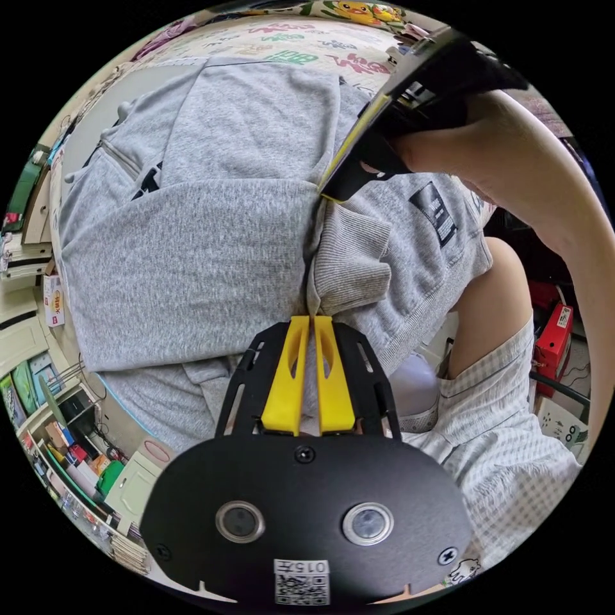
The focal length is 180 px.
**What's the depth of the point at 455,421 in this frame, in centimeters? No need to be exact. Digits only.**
26

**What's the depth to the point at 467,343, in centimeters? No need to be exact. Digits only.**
26

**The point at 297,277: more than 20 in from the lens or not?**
no

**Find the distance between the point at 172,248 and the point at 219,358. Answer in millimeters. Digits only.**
127

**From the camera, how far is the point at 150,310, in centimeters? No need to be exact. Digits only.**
16

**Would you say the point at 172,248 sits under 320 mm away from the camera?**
yes

